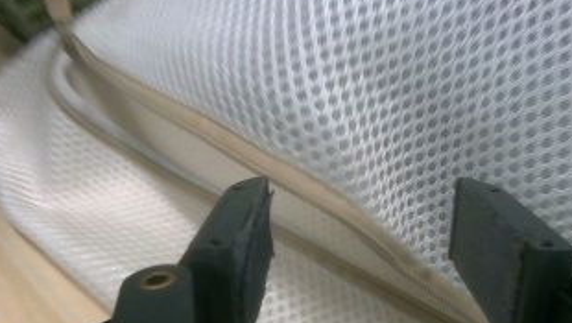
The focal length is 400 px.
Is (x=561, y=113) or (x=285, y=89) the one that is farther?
(x=285, y=89)

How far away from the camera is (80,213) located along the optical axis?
0.595ft

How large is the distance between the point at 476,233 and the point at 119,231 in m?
0.145

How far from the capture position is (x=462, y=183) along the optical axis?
9.2 cm

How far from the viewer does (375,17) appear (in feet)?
0.434

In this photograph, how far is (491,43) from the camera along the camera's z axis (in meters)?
0.121

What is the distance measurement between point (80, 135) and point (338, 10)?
13.7cm

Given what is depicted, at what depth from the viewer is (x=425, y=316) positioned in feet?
0.467

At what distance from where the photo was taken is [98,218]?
0.179 metres

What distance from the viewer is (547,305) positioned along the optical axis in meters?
0.065

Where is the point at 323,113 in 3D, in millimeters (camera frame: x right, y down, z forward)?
(13, -16, 134)

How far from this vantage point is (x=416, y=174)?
11.9 centimetres

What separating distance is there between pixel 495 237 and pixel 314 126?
0.072 m

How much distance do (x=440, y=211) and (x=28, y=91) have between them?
212mm

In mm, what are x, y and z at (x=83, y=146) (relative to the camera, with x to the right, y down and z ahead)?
(-94, -7, 197)

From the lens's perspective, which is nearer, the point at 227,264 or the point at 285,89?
the point at 227,264

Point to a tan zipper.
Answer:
(211, 143)
